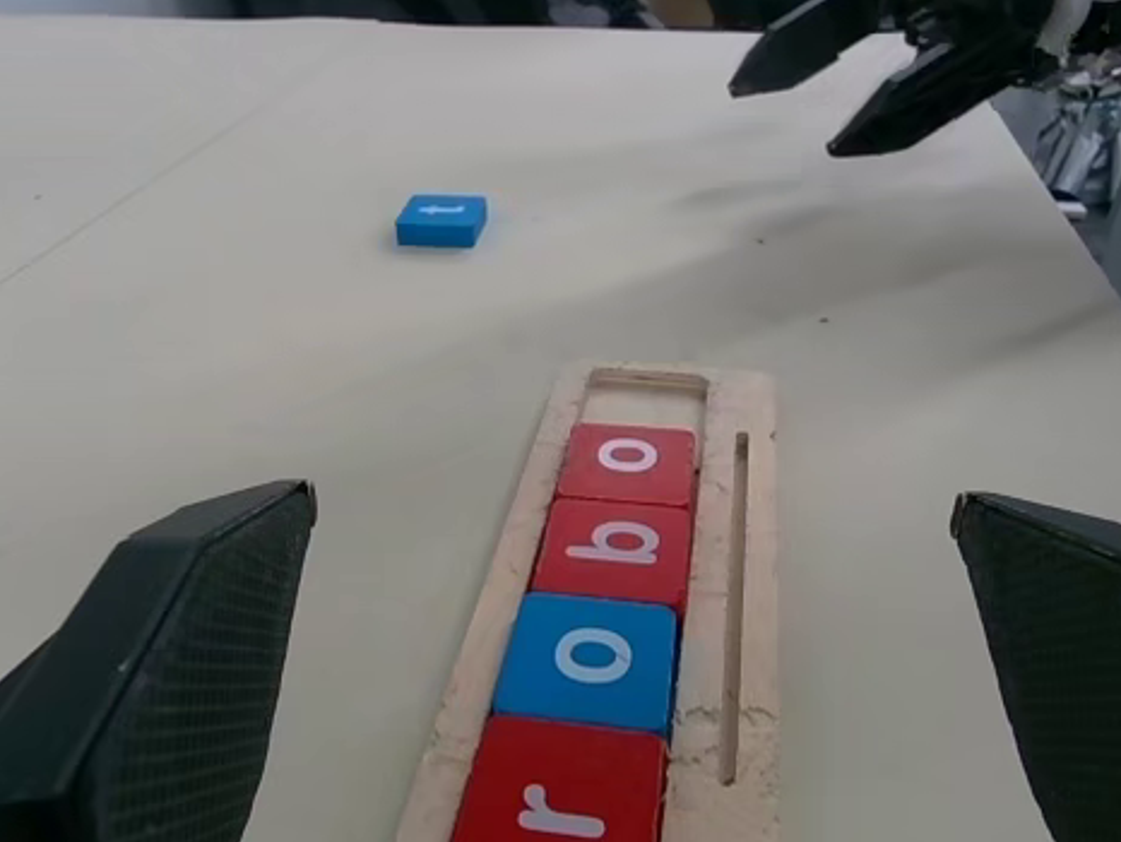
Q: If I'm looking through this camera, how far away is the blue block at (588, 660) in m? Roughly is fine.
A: 0.16 meters
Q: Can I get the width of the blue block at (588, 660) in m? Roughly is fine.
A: 0.03 meters
